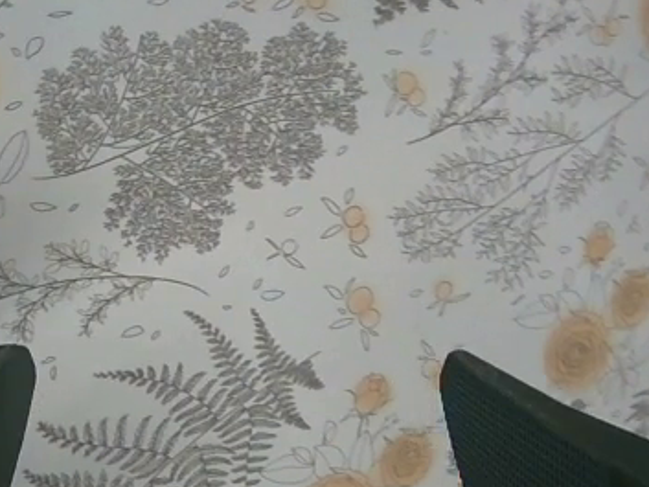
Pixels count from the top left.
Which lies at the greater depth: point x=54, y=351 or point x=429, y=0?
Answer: point x=429, y=0
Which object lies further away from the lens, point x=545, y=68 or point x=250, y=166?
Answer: point x=545, y=68
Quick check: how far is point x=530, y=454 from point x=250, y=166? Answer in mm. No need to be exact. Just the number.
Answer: 202
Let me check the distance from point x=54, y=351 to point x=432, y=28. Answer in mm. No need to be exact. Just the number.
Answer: 206
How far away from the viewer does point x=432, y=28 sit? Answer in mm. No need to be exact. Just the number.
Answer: 318
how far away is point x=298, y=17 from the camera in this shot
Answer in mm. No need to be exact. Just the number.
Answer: 291
